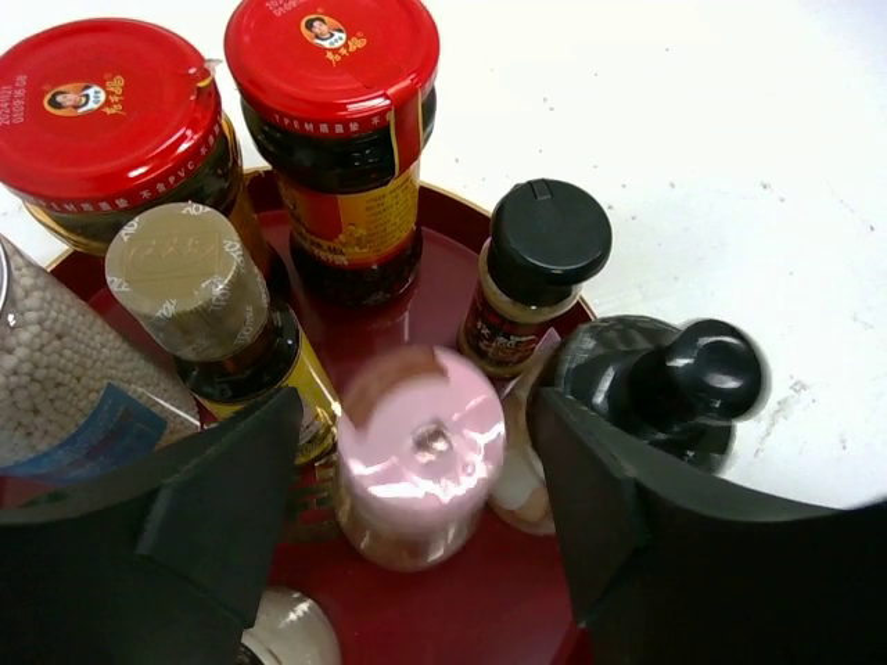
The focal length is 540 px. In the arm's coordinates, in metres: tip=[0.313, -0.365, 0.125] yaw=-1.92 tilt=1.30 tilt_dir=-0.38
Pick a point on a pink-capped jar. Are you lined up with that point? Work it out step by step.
Pink-capped jar: at (423, 421)
Going straight down, the gripper lands at: (416, 400)
Error right in the image ~ 0.001 m
Error up in the image ~ -0.007 m
Image right, in the arm's axes = (cos(yaw), sin(yaw)) = (cos(-1.92), sin(-1.92)) = (-0.342, -0.940)
Image up, in the arm's axes = (-sin(yaw), cos(yaw)) = (0.940, -0.342)
Move = error right * image right + error up * image up = 0.001 * (-0.342, -0.940) + (-0.007) * (0.940, -0.342) = (-0.007, 0.001) m
Target = tip + move = (0.313, -0.365) + (-0.007, 0.001) = (0.306, -0.364) m
Length of the move = sqrt((-0.007)**2 + 0.001**2) = 0.007 m
Lined up (within 0.02 m)? 0.007 < 0.02, so yes
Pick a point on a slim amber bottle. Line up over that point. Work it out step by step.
Slim amber bottle: at (180, 269)
Going straight down, the gripper lands at: (416, 400)
Error right in the image ~ -0.053 m
Error up in the image ~ 0.014 m
Image right, in the arm's axes = (cos(yaw), sin(yaw)) = (cos(-1.92), sin(-1.92)) = (-0.342, -0.940)
Image up, in the arm's axes = (-sin(yaw), cos(yaw)) = (0.940, -0.342)
Move = error right * image right + error up * image up = -0.053 * (-0.342, -0.940) + 0.014 * (0.940, -0.342) = (0.031, 0.045) m
Target = tip + move = (0.313, -0.365) + (0.031, 0.045) = (0.344, -0.320) m
Length of the move = sqrt(0.031**2 + 0.045**2) = 0.055 m
Lined up already (within 0.02 m)? 0.055 >= 0.02, so no
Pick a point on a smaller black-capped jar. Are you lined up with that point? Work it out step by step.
Smaller black-capped jar: at (549, 243)
Going straight down, the gripper lands at: (416, 400)
Error right in the image ~ 0.042 m
Error up in the image ~ 0.055 m
Image right, in the arm's axes = (cos(yaw), sin(yaw)) = (cos(-1.92), sin(-1.92)) = (-0.342, -0.940)
Image up, in the arm's axes = (-sin(yaw), cos(yaw)) = (0.940, -0.342)
Move = error right * image right + error up * image up = 0.042 * (-0.342, -0.940) + 0.055 * (0.940, -0.342) = (0.037, -0.058) m
Target = tip + move = (0.313, -0.365) + (0.037, -0.058) = (0.350, -0.423) m
Length of the move = sqrt(0.037**2 + (-0.058)**2) = 0.069 m
Lined up (within 0.02 m)? 0.069 >= 0.02, so no
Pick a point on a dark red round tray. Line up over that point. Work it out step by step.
Dark red round tray: at (491, 606)
Going straight down, the gripper lands at: (416, 400)
Error right in the image ~ 0.040 m
Error up in the image ~ -0.057 m
Image right, in the arm's axes = (cos(yaw), sin(yaw)) = (cos(-1.92), sin(-1.92)) = (-0.342, -0.940)
Image up, in the arm's axes = (-sin(yaw), cos(yaw)) = (0.940, -0.342)
Move = error right * image right + error up * image up = 0.040 * (-0.342, -0.940) + (-0.057) * (0.940, -0.342) = (-0.067, -0.018) m
Target = tip + move = (0.313, -0.365) + (-0.067, -0.018) = (0.246, -0.383) m
Length of the move = sqrt((-0.067)**2 + (-0.018)**2) = 0.069 m
Lined up already (within 0.02 m)? 0.069 >= 0.02, so no
